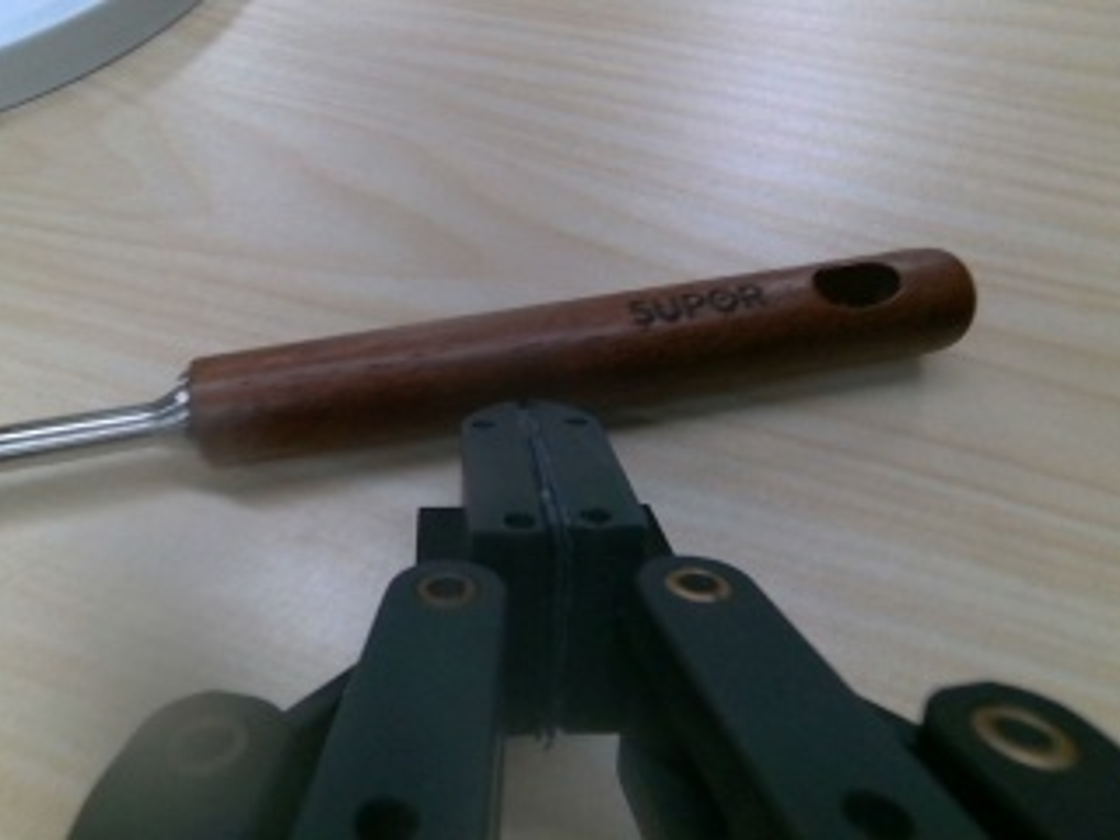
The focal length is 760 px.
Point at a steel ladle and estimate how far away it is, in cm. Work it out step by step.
Location: (575, 351)
Edges: (337, 338), (353, 445)
Apparent size = √((353 - 337)² + (445 - 338)²) = 108 px
Real size ≈ 1.6 cm
Distance = focal length × real size / apparent size = 760 × 1.6 / 108 = 11.3 cm
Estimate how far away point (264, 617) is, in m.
0.110
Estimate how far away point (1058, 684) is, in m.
0.106
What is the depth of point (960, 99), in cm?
16.8
